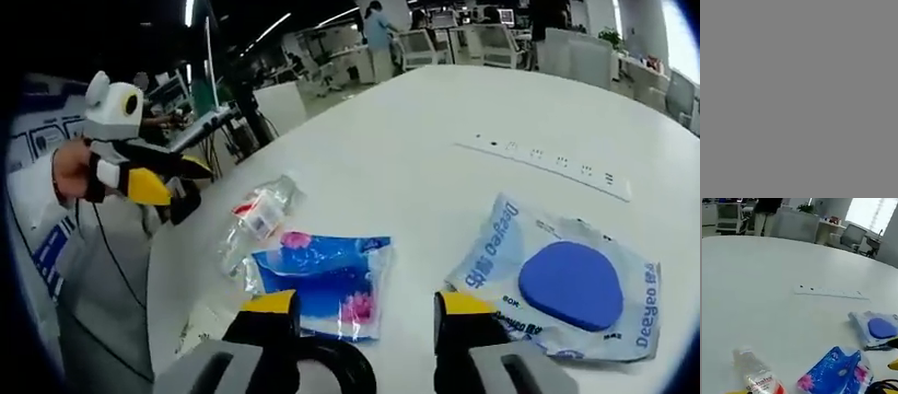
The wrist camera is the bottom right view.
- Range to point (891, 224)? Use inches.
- 101 in
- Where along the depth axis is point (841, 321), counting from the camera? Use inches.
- 15 in
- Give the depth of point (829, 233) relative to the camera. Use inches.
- 124 in
